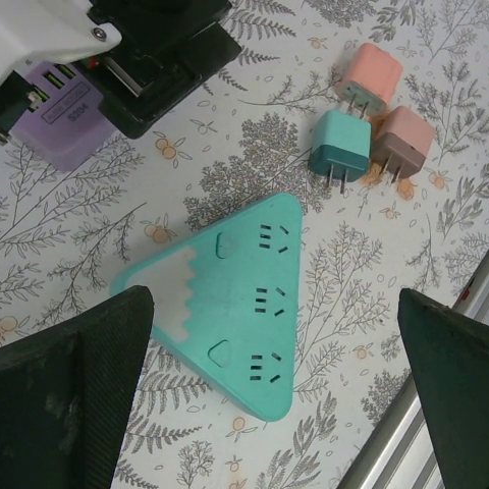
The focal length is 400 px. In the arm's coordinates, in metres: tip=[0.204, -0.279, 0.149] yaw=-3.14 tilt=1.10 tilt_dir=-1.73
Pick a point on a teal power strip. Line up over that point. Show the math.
Teal power strip: at (225, 285)
Going straight down, the gripper lands at: (224, 308)
Gap right in the image ≈ 0.000 m
Gap up in the image ≈ 0.013 m
Image right, in the arm's axes = (cos(yaw), sin(yaw)) = (cos(-3.14), sin(-3.14)) = (-1.000, -0.002)
Image up, in the arm's axes = (-sin(yaw), cos(yaw)) = (0.002, -1.000)
Move = gap right * image right + gap up * image up = 0.000 * (-1.000, -0.002) + 0.013 * (0.002, -1.000) = (0.000, -0.013) m
Goal = tip + move = (0.204, -0.279) + (0.000, -0.013) = (0.204, -0.292) m
Length of the move = sqrt(0.000^2 + (-0.013)^2) = 0.013 m
Already lined up (within 0.02 m)? 0.013 < 0.02, so yes
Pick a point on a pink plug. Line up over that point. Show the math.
Pink plug: at (370, 80)
Going straight down, the gripper lands at: (224, 308)
Gap right in the image ≈ 0.114 m
Gap up in the image ≈ 0.183 m
Image right, in the arm's axes = (cos(yaw), sin(yaw)) = (cos(-3.14), sin(-3.14)) = (-1.000, -0.002)
Image up, in the arm's axes = (-sin(yaw), cos(yaw)) = (0.002, -1.000)
Move = gap right * image right + gap up * image up = 0.114 * (-1.000, -0.002) + 0.183 * (0.002, -1.000) = (-0.114, -0.183) m
Goal = tip + move = (0.204, -0.279) + (-0.114, -0.183) = (0.090, -0.462) m
Length of the move = sqrt((-0.114)^2 + (-0.183)^2) = 0.216 m
Already lined up (within 0.02 m)? 0.216 >= 0.02, so no
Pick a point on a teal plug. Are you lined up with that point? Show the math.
Teal plug: at (342, 137)
Going straight down, the gripper lands at: (224, 308)
Gap right in the image ≈ 0.089 m
Gap up in the image ≈ 0.131 m
Image right, in the arm's axes = (cos(yaw), sin(yaw)) = (cos(-3.14), sin(-3.14)) = (-1.000, -0.002)
Image up, in the arm's axes = (-sin(yaw), cos(yaw)) = (0.002, -1.000)
Move = gap right * image right + gap up * image up = 0.089 * (-1.000, -0.002) + 0.131 * (0.002, -1.000) = (-0.089, -0.131) m
Goal = tip + move = (0.204, -0.279) + (-0.089, -0.131) = (0.115, -0.410) m
Length of the move = sqrt((-0.089)^2 + (-0.131)^2) = 0.158 m
Lined up (within 0.02 m)? 0.158 >= 0.02, so no
